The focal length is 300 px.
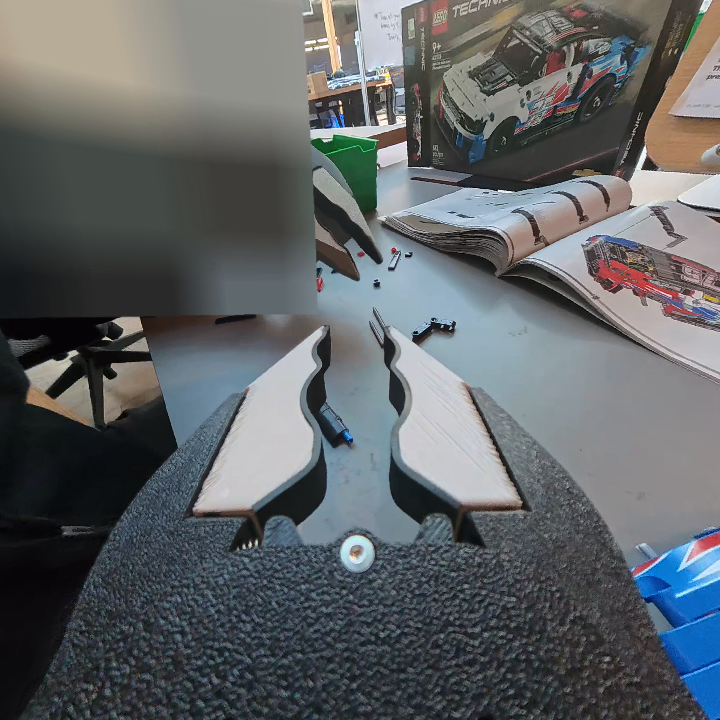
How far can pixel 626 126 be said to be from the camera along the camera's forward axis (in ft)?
1.295

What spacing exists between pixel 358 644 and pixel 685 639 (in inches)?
4.34

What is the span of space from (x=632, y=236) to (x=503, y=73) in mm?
402

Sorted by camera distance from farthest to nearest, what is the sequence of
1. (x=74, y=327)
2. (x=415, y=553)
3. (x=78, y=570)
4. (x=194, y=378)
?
(x=74, y=327), (x=194, y=378), (x=78, y=570), (x=415, y=553)

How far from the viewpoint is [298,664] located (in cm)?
4.0

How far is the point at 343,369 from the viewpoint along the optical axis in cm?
26.4

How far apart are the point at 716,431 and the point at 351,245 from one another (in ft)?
1.353

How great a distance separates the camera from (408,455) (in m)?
0.074

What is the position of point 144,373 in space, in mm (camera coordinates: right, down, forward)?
(-1008, 62, 1410)

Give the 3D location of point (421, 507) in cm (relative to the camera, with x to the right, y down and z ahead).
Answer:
(1.4, 3.5, 7.1)

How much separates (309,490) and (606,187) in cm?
46.0

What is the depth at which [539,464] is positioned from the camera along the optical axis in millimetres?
72

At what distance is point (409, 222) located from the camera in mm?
439

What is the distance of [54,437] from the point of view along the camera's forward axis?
0.241m

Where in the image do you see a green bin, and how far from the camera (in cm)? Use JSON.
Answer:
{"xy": [352, 163], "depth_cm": 48.5}

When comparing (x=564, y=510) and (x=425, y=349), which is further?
(x=425, y=349)

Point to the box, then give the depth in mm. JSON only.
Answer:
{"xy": [526, 86], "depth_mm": 471}

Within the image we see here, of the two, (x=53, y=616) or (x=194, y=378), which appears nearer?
(x=53, y=616)

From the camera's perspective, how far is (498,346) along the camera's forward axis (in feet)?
0.836
